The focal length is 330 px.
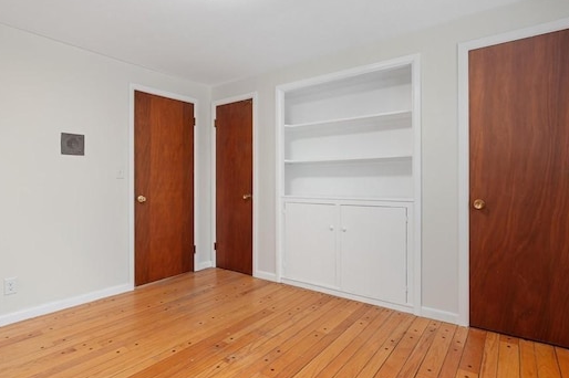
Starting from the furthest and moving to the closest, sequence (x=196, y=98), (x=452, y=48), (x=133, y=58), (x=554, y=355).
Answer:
(x=196, y=98) → (x=133, y=58) → (x=452, y=48) → (x=554, y=355)

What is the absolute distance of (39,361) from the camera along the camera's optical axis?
2017mm

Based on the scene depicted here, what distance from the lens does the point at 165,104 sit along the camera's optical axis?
12.4 feet

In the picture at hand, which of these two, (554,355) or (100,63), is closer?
(554,355)

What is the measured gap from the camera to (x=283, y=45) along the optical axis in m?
3.08

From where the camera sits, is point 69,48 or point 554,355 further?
point 69,48

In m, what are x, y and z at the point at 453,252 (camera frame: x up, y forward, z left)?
(-0.50, 2.69, -1.33)

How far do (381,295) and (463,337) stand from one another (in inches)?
28.6

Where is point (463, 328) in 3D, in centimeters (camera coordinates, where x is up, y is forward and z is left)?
(-107, 261, -136)

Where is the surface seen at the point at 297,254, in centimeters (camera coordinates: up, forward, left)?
(-72, 362, -13)

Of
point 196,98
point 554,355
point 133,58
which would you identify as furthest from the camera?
point 196,98

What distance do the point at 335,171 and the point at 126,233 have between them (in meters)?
2.34

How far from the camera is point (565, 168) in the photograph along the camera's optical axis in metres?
2.30

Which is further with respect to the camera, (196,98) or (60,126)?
(196,98)

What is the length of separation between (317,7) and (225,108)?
6.85 ft

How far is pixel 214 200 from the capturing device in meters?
4.34

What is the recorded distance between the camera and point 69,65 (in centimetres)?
290

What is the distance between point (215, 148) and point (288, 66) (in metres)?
1.43

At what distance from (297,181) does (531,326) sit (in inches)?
96.5

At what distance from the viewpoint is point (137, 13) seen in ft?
7.86

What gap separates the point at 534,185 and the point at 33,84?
3.97 meters

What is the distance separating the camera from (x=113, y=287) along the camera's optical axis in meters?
3.26

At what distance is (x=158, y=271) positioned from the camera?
147 inches
